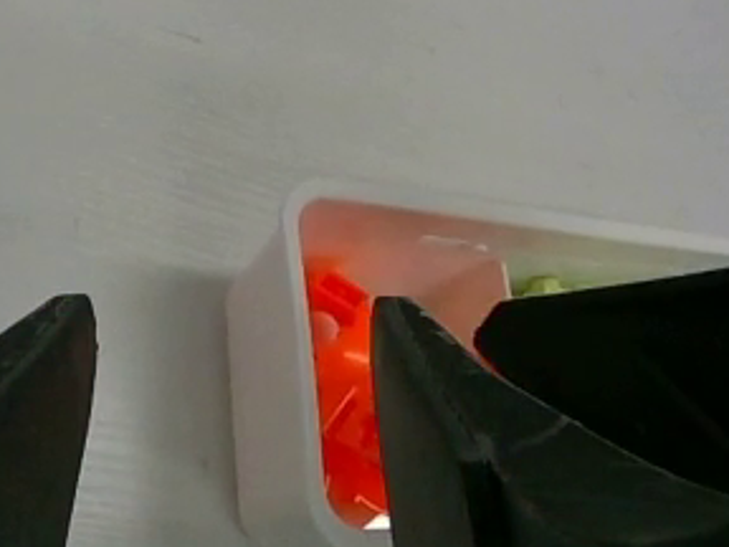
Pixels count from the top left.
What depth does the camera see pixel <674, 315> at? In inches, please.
About 7.4 inches

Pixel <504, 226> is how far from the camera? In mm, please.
About 298 millimetres

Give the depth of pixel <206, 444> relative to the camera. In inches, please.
About 11.4 inches

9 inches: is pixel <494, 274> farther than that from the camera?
Yes

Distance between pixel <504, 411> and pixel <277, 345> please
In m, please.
About 0.162 metres

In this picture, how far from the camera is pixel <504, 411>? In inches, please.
About 3.9 inches

